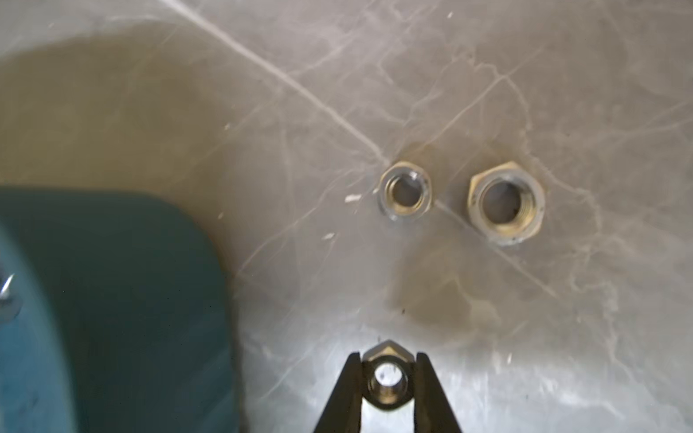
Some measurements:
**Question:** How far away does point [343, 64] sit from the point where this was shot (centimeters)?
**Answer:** approximately 11.5 cm

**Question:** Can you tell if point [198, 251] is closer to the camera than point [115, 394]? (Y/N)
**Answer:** N

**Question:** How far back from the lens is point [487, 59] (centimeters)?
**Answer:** approximately 10.0 cm

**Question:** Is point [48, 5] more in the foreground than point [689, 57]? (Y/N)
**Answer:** N

